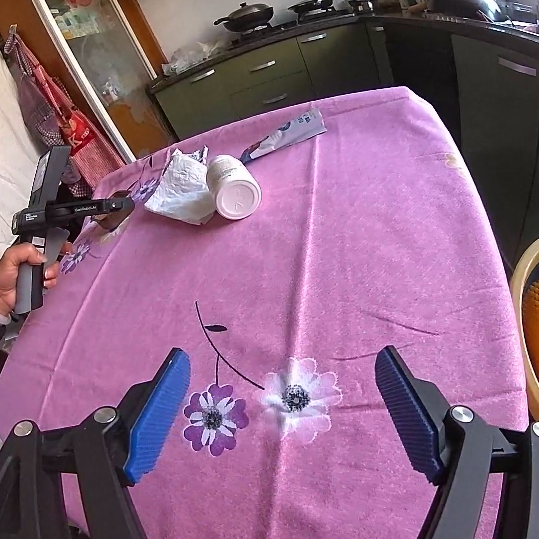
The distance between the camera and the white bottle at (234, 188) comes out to 27.5 cm.
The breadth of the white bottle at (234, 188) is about 4.3 cm.
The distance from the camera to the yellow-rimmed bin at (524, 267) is 20.3 cm.
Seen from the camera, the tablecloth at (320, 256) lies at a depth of 23.2 cm.
